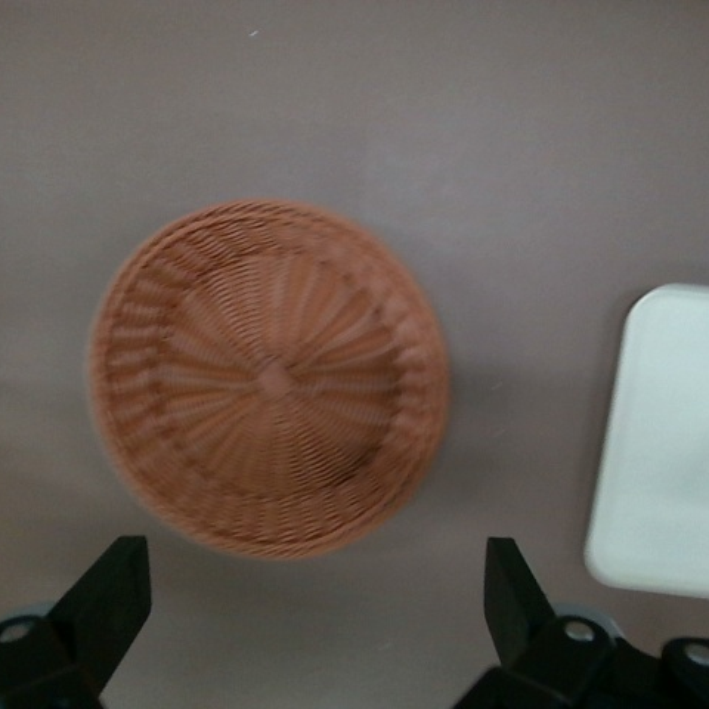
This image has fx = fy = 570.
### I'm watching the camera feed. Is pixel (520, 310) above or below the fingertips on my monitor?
above

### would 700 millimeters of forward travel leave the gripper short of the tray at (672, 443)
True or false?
false

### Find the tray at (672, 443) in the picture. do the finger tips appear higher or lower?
lower

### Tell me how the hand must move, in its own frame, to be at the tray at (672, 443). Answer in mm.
right: 280 millimeters, down: 72 millimeters and forward: 319 millimeters

